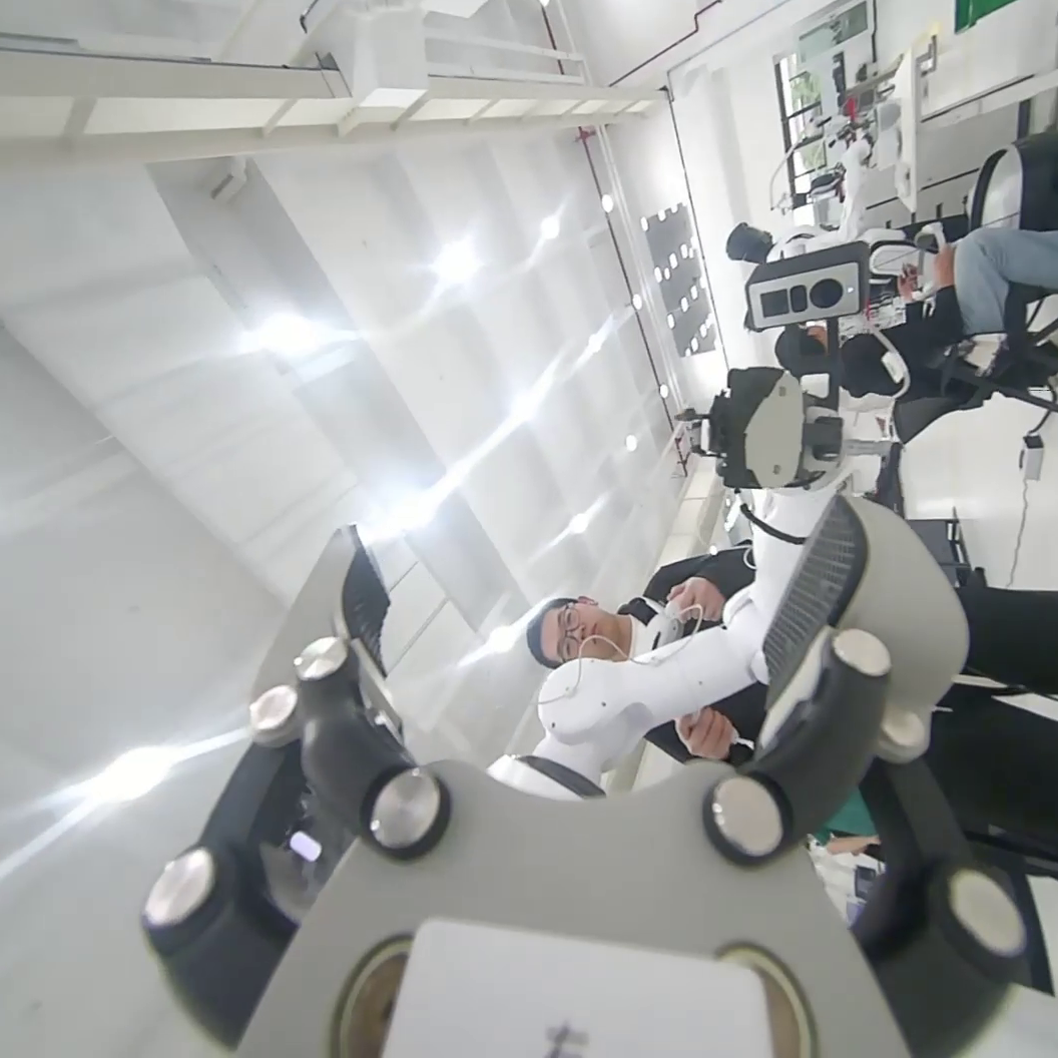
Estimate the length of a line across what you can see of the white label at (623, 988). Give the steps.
Physical size: about 3.6 cm
Endpoints: (401, 988), (762, 988)
Size in the image = 762 - 401 = 361 px
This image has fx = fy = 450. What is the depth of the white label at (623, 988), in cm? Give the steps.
Depth = focal length * physical size / size in the image = 450 * 3.6 / 361 = 4.5 cm
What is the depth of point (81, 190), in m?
2.633
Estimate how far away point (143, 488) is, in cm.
307.2
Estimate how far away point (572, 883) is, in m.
0.053
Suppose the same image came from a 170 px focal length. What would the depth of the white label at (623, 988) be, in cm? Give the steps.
Depth = focal length * physical size / size in the image = 170 * 3.6 / 361 = 1.7 cm
